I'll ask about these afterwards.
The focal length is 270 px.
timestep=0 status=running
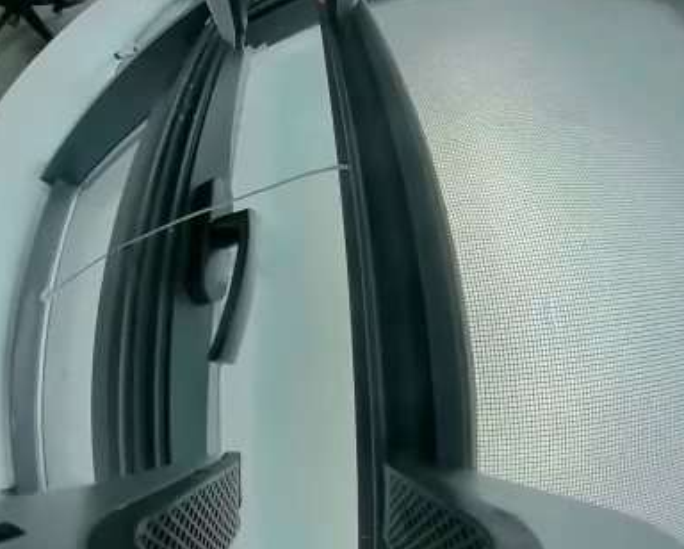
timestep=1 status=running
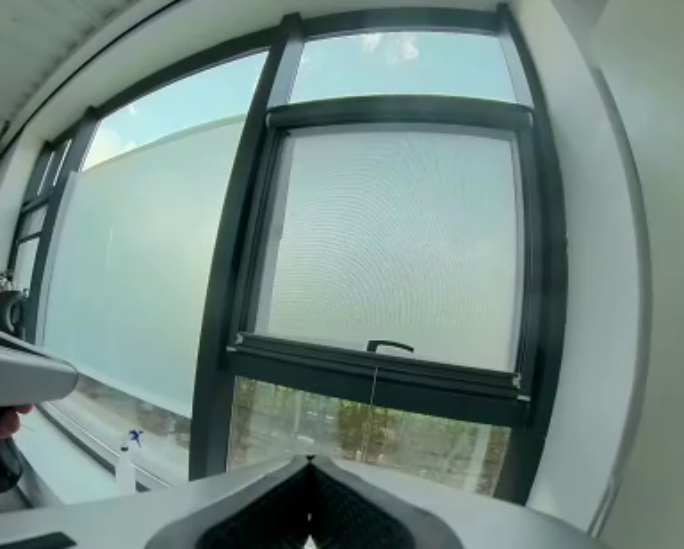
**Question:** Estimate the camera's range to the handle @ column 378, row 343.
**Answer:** It's roughly 70.6 centimetres from the lens.

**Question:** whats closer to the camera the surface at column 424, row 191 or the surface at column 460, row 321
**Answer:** The surface at column 460, row 321, it seems.

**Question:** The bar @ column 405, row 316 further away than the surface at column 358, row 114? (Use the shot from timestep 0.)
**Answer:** no

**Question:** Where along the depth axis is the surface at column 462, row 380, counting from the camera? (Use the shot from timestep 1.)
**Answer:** The camera is 60.7 centimetres from the surface at column 462, row 380.

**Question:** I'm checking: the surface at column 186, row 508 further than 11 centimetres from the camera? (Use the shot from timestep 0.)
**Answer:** no

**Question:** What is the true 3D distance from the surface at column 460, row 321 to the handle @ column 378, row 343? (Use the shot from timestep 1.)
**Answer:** Around 23.5 centimetres.

